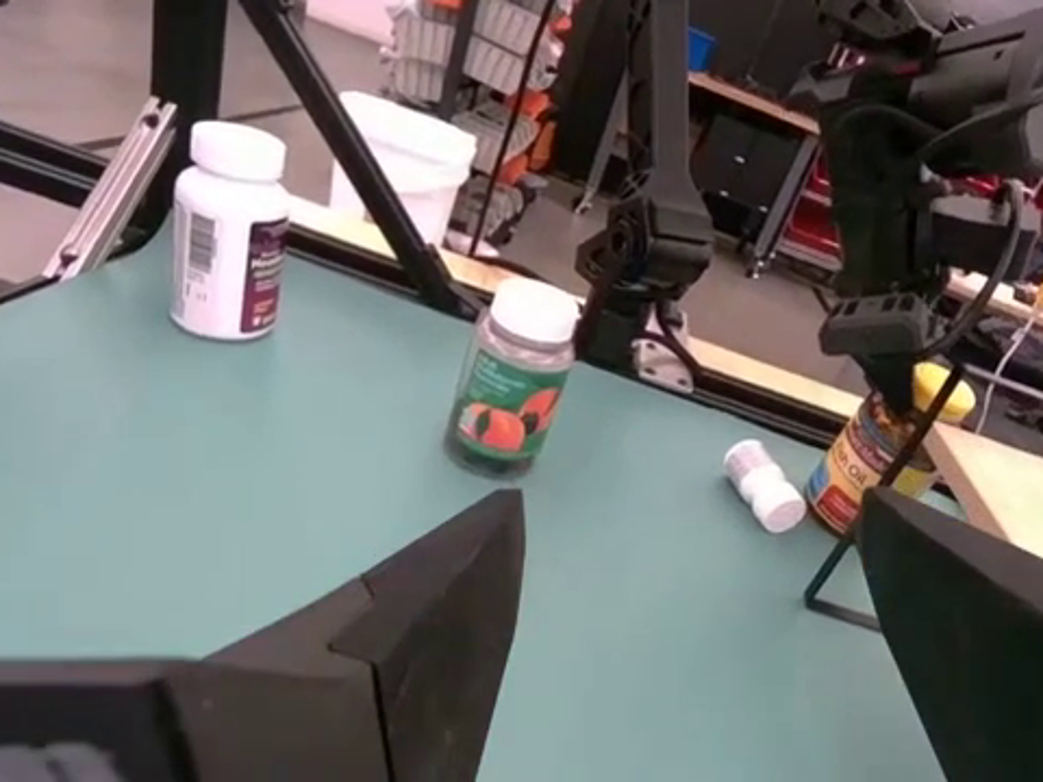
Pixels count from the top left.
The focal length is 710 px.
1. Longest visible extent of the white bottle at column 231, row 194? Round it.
Roughly 13 cm.
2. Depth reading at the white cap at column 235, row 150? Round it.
42 cm or so.
